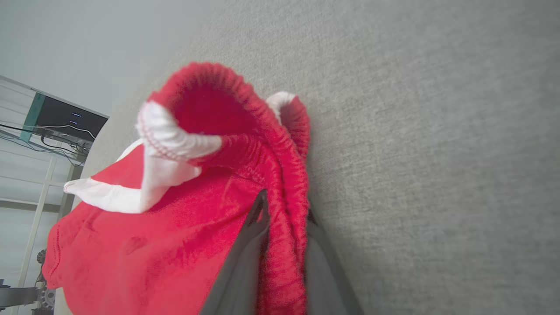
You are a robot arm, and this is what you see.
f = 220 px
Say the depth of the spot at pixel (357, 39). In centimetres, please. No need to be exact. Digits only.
10
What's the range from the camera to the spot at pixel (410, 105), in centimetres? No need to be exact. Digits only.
8
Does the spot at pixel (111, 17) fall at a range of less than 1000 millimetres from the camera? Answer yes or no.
Yes
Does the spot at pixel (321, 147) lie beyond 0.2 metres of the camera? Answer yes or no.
No
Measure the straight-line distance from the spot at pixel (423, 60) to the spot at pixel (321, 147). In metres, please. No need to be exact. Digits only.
0.05
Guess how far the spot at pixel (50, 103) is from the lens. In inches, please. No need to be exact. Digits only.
46
